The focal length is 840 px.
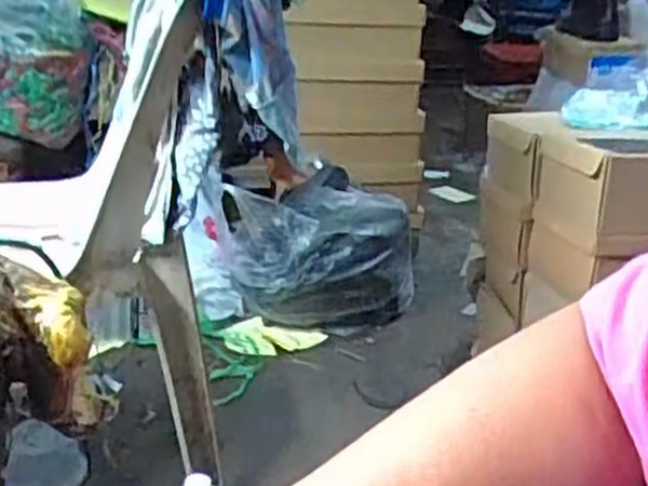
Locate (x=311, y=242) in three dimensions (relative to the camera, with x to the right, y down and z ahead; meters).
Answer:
(-0.024, -0.001, 1.615)

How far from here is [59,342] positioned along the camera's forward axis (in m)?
0.481

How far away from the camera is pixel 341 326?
1.653 metres

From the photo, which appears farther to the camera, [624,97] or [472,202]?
[472,202]

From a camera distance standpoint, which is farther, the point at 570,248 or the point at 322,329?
the point at 322,329

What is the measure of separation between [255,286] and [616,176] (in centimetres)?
78.6

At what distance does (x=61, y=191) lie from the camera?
3.848ft

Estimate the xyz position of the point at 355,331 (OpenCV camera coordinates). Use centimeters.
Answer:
(6.3, 17.4, 165.0)

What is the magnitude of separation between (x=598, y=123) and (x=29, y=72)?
43.78 inches

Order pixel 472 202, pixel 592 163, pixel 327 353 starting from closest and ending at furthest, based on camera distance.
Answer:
pixel 592 163
pixel 327 353
pixel 472 202

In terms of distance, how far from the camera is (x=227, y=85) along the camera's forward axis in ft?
3.056

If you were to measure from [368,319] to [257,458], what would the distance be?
0.422 metres

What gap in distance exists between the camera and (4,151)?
5.602 ft

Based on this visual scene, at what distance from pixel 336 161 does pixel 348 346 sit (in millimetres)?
485

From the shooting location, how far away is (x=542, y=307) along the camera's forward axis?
4.089 ft

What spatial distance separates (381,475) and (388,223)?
141.3 cm

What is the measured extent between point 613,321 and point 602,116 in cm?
100.9

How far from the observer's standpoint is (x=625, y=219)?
103.0 cm

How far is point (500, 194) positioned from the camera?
4.056 feet

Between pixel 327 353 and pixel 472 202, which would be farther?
pixel 472 202

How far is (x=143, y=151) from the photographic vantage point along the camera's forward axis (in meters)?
0.937

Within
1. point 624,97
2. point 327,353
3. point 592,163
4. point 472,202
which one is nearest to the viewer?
point 592,163

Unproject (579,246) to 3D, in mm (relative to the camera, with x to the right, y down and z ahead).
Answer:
(323, 5, 1058)
